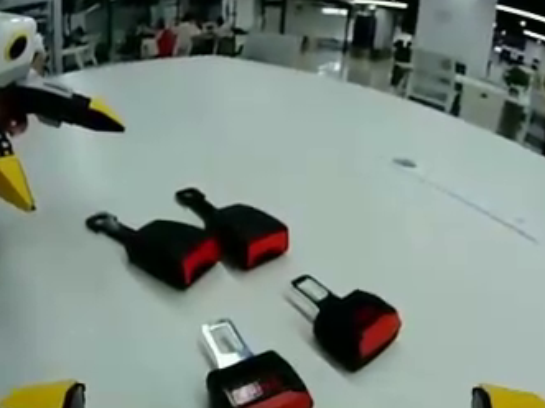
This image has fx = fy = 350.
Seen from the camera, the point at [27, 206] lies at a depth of 209mm.
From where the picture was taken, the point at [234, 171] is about 480mm away.
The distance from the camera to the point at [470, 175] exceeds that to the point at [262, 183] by 113mm.
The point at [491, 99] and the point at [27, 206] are 3330mm apart.
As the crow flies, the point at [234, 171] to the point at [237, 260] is 206mm.
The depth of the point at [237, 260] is 298mm.
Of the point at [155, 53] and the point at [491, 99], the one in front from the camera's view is the point at [491, 99].
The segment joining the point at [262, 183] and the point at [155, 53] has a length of 5455mm.
